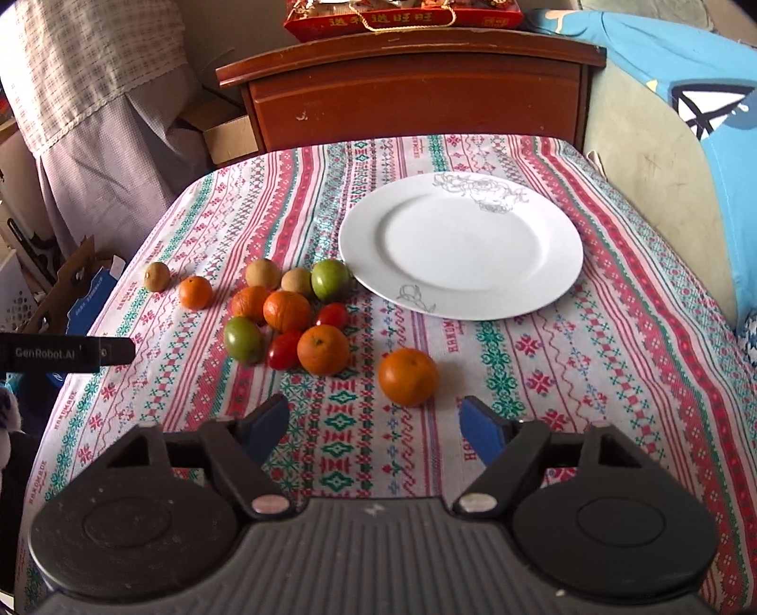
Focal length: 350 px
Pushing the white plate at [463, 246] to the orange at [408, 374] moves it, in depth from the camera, closer
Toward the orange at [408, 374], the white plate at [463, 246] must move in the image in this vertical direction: down.
